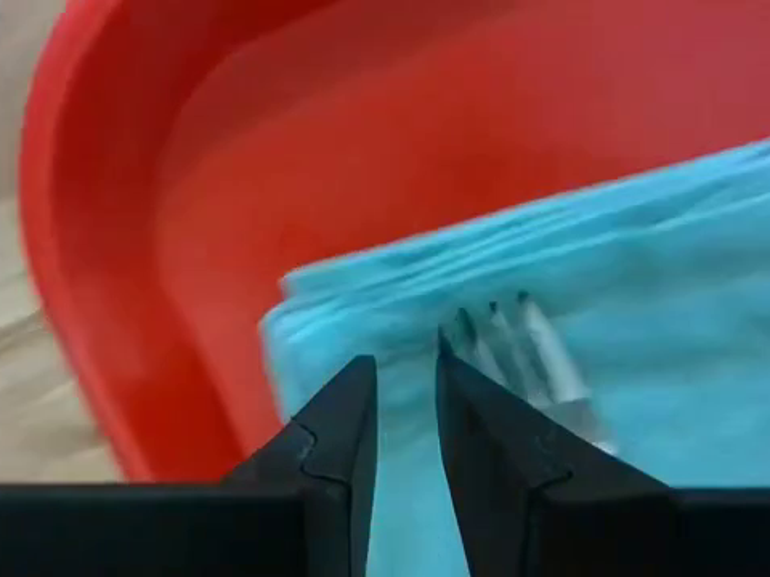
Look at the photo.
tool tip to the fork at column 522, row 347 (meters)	0.025
